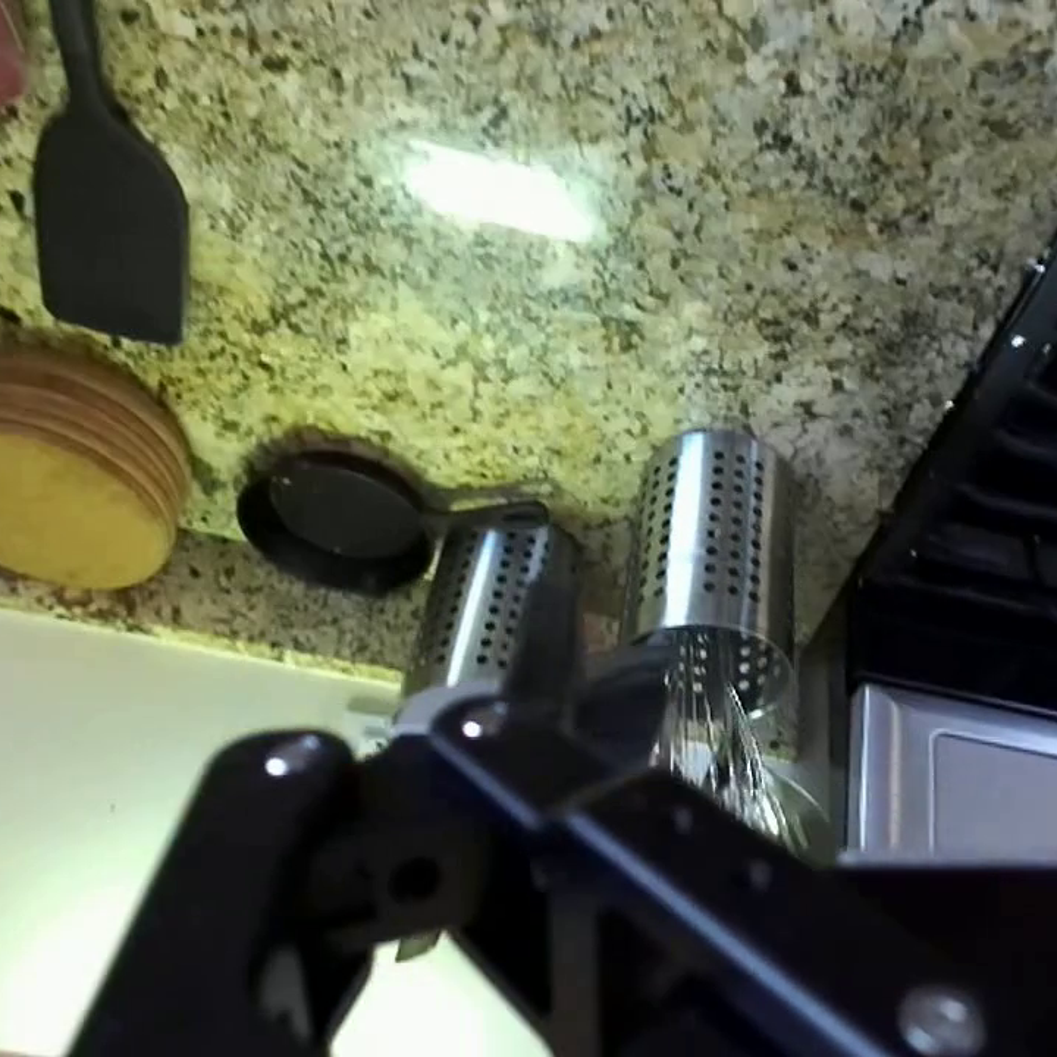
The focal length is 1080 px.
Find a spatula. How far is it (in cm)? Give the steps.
Position in the image: (106, 188)
Edge pixels: (34, 172), (172, 172)
Size in pixels = 172 − 34 = 138 px
Real size ≈ 8.9 cm
Distance from the camera = focal length × real size / size in pixels = 1080 × 8.9 / 138 = 69.7 cm
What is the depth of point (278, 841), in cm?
9.5
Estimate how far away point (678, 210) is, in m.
0.67
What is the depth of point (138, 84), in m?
0.63
